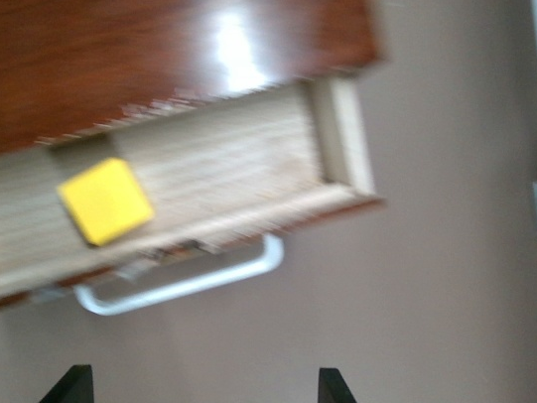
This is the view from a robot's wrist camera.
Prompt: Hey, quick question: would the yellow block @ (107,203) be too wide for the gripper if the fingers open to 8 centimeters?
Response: no

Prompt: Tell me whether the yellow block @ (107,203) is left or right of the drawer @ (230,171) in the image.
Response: left

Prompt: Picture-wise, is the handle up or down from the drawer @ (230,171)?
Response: down

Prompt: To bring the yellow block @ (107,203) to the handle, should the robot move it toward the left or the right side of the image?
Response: right

